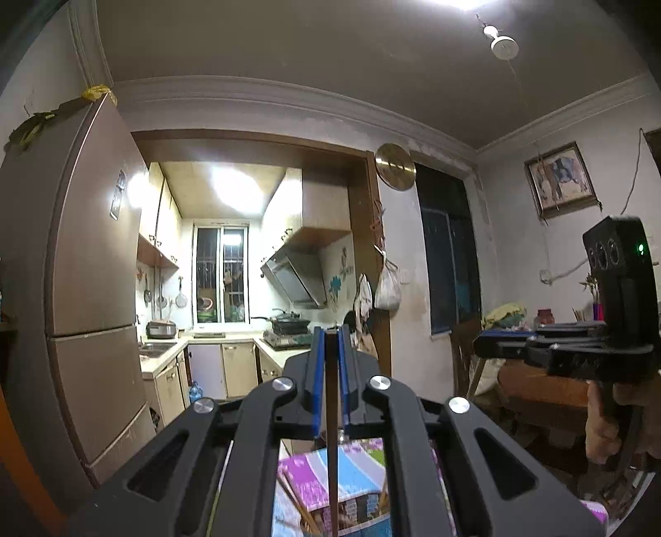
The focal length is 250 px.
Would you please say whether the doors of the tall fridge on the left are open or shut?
They are shut.
What's the camera depth reading for the purple-and-blue patterned cloth at (355, 471)? I need it in m.
0.511
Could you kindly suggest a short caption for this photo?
A gripper's view towards a small, bright kitchen
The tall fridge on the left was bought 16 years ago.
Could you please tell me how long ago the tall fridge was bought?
16 years ago
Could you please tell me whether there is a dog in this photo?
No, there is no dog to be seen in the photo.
